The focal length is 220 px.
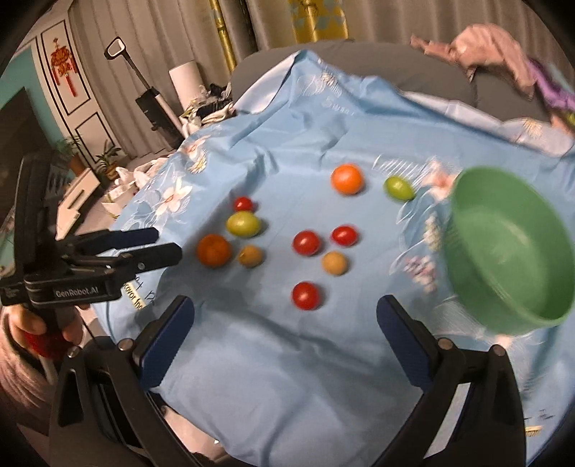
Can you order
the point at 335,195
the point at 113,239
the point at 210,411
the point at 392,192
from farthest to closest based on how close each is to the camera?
the point at 335,195 > the point at 392,192 > the point at 113,239 > the point at 210,411

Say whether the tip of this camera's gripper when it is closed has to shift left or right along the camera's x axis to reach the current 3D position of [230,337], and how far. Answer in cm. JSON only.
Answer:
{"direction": "left", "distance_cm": 6.0}

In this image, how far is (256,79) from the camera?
574 millimetres

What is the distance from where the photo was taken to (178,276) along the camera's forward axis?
0.245 m

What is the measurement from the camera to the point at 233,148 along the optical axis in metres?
0.454

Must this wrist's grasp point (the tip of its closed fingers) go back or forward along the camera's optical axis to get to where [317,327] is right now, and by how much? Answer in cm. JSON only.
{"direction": "forward", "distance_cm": 6.8}

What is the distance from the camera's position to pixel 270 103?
23.43 inches

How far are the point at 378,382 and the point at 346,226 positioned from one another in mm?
168

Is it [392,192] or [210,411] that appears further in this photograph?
[392,192]

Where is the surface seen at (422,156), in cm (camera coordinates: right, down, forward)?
(24.3, -14.3, 33.0)

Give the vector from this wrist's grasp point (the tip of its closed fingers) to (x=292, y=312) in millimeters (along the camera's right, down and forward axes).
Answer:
(3, 42, 85)

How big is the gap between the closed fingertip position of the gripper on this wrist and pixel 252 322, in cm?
10.3

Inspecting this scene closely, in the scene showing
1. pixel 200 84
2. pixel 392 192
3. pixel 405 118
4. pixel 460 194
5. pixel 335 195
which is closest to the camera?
pixel 460 194

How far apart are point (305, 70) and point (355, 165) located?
1.281ft

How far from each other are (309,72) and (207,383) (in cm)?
68.9

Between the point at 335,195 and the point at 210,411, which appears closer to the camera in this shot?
the point at 210,411

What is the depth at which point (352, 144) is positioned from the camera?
0.374 m

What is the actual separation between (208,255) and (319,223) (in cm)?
14.5

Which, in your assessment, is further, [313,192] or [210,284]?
[313,192]

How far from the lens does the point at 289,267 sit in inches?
9.88

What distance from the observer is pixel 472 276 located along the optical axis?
0.133 meters

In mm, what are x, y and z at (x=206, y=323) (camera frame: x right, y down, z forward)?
(-91, 97, 218)

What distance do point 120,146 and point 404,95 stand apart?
8.718 ft

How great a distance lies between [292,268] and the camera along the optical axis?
24.9 cm

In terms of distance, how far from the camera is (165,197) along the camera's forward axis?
405 millimetres

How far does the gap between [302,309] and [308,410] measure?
9.9 cm

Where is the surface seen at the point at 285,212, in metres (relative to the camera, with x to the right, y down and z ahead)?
(-0.005, -0.032, 0.311)
